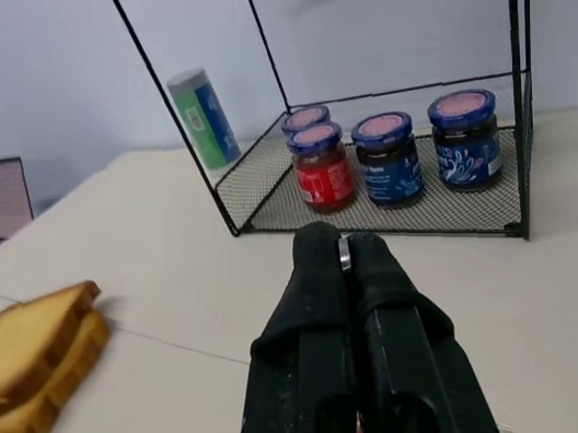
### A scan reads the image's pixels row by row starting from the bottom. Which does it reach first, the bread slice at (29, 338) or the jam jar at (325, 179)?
The bread slice

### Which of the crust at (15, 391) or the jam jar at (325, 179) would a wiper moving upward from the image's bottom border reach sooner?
The crust

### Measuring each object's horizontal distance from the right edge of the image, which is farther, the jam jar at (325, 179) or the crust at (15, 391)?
The crust

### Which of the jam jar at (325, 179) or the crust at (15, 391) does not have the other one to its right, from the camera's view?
The jam jar

